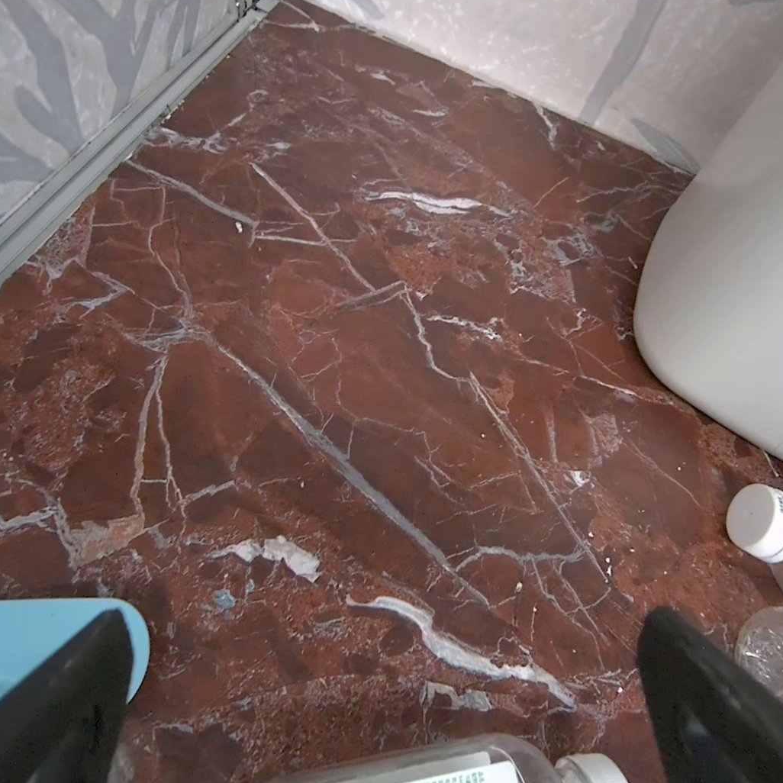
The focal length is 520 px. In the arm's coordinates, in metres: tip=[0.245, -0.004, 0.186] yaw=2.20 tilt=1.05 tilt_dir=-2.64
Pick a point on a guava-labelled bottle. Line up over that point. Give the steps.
Guava-labelled bottle: at (492, 772)
Spot straight below the gripper: (294, 681)
Offset right in the image ≈ 0.078 m
Offset up in the image ≈ -0.031 m
Image right, in the arm's axes = (cos(yaw), sin(yaw)) = (cos(2.20), sin(2.20)) = (-0.589, 0.808)
Image up, in the arm's axes = (-sin(yaw), cos(yaw)) = (-0.808, -0.589)
Move = offset right · image right + offset up · image up = 0.078 · (-0.589, 0.808) + (-0.031) · (-0.808, -0.589) = (-0.021, 0.081) m
Goal = tip + move = (0.245, -0.004) + (-0.021, 0.081) = (0.224, 0.077) m
Distance to move = √((-0.021)² + 0.081²) = 0.084 m
Lined up to begin with (within 0.02 m)? 0.084 ≥ 0.02, so no
